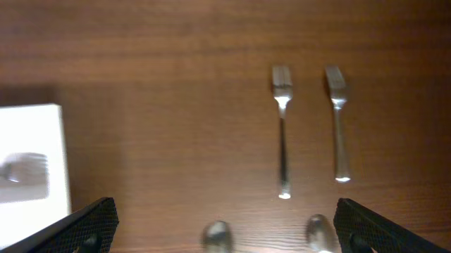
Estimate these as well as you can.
The axial distance from the jaws to the shiny utensil handle near column 342, row 160 is 9.4 in.
The axial distance from the jaws to the fork near column 282, row 84 is 10.9 in.
Seen from the wrist camera, the shiny utensil handle near column 342, row 160 is offset from the fingertips by 7.4 in to the right.
